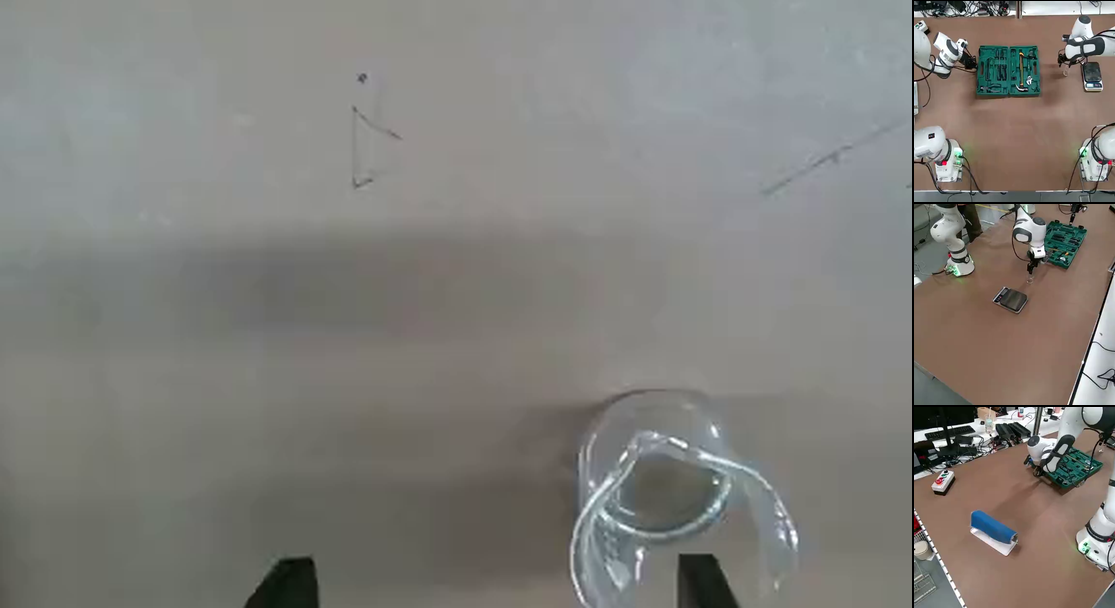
State the lateral offset of the cup located at (670,518) with respect to the gripper tips. [centimetres] Reply in plain English.

4.7 cm right, roughly.

if the hand moves 12 cm straight ahead, does it still fall short of the cup located at (670,518)

No.

